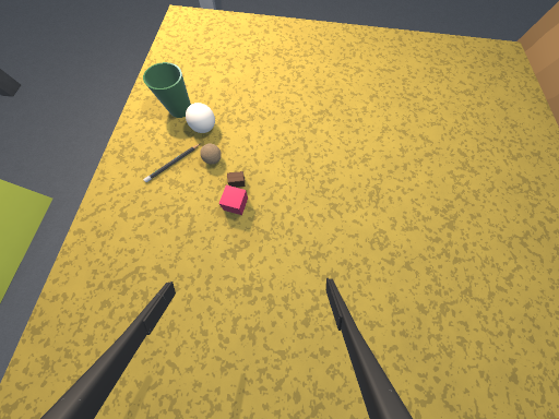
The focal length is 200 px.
[INFO] fingertip line-up move for the surface at (32, 386): 33 centimetres left, then 25 centimetres down
[INFO] the pencil at (170, 164) distance along gripper axis: 31 centimetres
[INFO] the ball at (200, 118) separation from fingertips: 37 centimetres
[INFO] gripper-frame offset to the block at (236, 179): 6 centimetres left, then 1 centimetre up, then 27 centimetres forward
